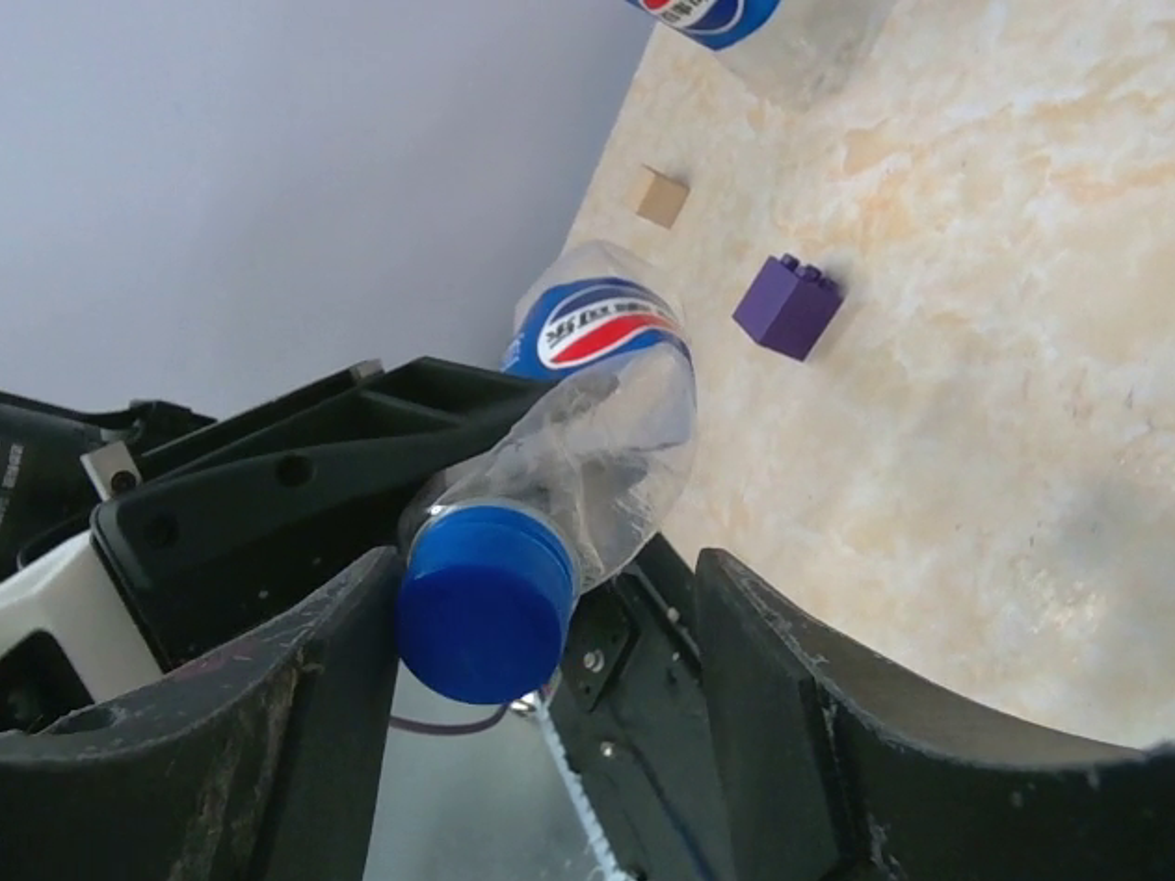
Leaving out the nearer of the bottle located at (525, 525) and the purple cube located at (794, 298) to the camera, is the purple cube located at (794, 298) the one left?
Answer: Yes
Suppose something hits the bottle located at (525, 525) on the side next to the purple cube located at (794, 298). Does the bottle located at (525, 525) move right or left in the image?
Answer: Left
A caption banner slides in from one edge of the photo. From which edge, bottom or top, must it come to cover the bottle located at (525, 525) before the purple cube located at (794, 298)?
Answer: Bottom
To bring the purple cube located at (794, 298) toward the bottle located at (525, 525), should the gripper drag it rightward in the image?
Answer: No
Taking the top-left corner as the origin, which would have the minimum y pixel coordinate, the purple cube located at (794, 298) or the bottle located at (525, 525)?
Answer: The purple cube
